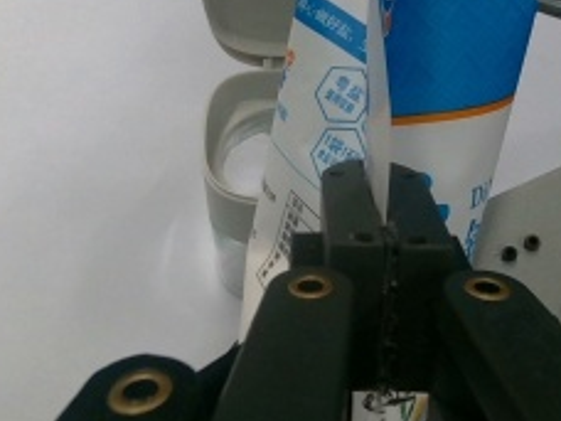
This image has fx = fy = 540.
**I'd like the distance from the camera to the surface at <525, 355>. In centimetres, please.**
It's roughly 6.1 centimetres from the lens.

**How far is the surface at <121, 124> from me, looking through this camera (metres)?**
0.371 metres, roughly.

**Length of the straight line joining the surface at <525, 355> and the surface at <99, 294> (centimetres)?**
Around 27.6 centimetres.

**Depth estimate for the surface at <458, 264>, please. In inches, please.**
I'd say 3.4 inches.

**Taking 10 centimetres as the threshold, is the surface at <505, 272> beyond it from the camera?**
Yes.

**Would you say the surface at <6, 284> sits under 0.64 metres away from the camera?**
Yes.

